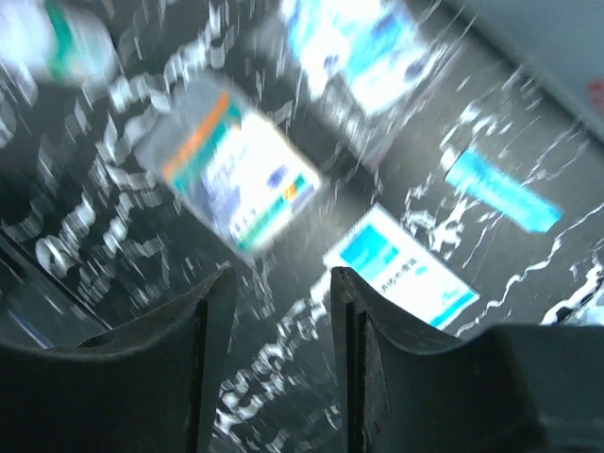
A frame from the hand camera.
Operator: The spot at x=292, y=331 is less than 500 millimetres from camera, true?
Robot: Yes.
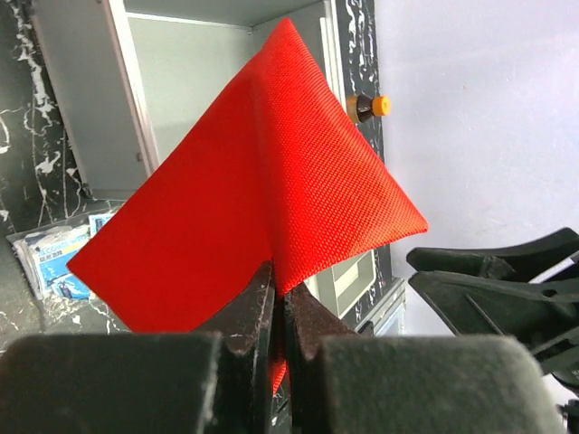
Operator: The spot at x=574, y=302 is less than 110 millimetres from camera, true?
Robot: No.
